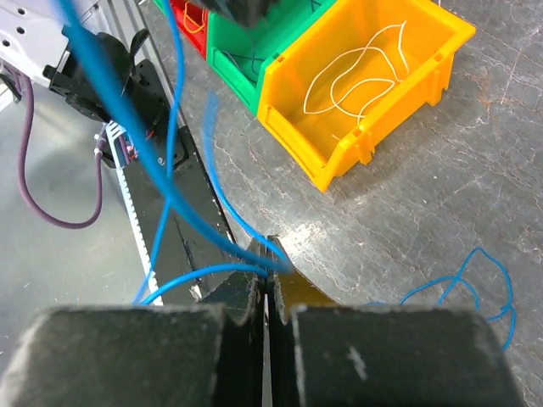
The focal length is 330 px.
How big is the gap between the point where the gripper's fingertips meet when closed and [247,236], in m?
0.235

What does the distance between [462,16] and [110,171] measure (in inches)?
19.23

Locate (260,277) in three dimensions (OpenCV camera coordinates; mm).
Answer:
(-3, 23, 104)

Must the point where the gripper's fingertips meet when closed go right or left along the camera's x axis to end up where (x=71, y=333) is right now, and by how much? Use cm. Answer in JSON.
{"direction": "left", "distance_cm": 1.7}

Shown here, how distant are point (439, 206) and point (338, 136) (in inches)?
4.91

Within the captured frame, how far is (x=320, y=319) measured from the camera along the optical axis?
0.131ft

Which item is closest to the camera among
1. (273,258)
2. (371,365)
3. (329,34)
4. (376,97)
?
(371,365)

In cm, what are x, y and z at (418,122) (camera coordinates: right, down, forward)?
(15.3, -8.4, 33.9)

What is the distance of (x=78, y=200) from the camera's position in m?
0.506

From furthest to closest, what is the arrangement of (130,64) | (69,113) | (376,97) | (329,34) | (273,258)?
(69,113) > (130,64) > (376,97) > (329,34) > (273,258)

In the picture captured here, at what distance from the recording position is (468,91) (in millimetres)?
327

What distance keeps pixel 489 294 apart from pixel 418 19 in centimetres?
25.0

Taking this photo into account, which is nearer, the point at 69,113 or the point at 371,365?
the point at 371,365

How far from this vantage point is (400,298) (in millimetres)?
308

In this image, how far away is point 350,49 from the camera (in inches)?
14.28

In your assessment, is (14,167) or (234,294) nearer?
(234,294)

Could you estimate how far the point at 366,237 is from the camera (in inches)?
13.08

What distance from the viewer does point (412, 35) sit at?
31.7cm

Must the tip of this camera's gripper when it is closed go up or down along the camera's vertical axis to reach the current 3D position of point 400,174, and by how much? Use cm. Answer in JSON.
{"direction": "up", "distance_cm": 4.8}

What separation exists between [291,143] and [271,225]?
3.72 inches

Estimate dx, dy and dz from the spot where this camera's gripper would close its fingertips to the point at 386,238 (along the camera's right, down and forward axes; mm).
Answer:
(117, 16, 176)

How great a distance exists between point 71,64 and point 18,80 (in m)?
0.425

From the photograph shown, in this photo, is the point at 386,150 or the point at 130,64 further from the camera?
the point at 130,64

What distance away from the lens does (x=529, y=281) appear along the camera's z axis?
0.274 metres

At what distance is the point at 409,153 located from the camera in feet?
1.100

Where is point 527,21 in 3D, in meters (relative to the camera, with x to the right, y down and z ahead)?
(0.251, -0.178, 0.321)

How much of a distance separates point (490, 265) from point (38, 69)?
46.8 centimetres
